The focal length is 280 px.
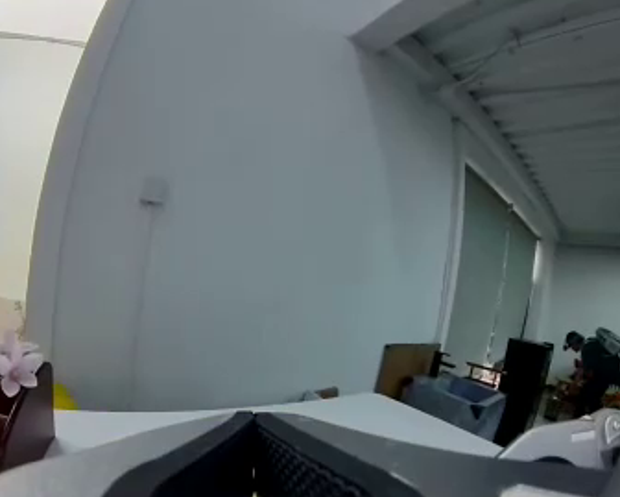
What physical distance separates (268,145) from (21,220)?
1100 millimetres

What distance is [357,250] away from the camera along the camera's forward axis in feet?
4.67

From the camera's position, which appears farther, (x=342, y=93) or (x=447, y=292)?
(x=447, y=292)

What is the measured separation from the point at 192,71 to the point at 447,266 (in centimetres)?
194.6

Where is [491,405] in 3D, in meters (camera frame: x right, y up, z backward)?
(1.056, -0.832, -1.346)

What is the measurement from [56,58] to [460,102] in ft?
8.30

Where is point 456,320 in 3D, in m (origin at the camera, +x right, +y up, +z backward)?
(1.327, -0.611, -2.398)

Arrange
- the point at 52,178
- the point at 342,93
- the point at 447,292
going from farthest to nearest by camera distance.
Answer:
the point at 447,292 → the point at 342,93 → the point at 52,178

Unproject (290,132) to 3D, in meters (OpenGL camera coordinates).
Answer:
(-0.072, 0.510, -1.194)

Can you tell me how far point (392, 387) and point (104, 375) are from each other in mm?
1568

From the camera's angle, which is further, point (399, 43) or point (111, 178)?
point (399, 43)

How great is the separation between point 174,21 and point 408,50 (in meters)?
1.38

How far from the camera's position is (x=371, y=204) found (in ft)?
4.87

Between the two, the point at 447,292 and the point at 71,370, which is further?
the point at 447,292

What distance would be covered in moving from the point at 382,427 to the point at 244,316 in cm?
68.7

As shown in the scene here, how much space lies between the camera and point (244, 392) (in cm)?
105.5

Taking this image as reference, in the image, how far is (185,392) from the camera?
2.968ft

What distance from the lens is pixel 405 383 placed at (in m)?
1.68

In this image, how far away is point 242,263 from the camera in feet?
3.46

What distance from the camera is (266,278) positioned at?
3.669 feet

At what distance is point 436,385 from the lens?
1599mm

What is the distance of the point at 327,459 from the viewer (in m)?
0.07

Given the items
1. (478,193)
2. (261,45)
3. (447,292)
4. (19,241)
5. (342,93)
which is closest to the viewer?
(19,241)
